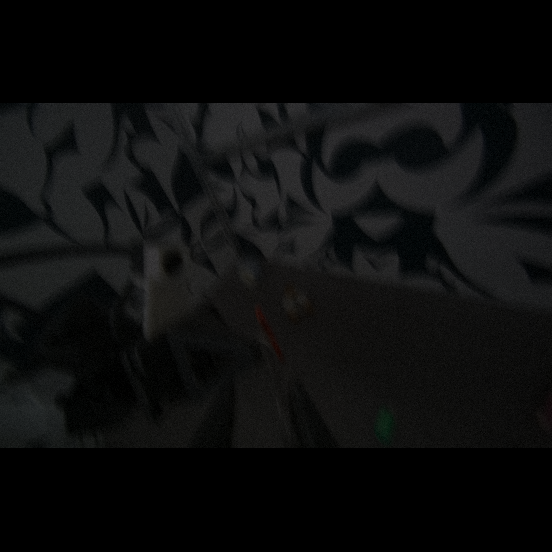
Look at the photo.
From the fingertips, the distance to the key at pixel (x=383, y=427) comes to 15 inches.
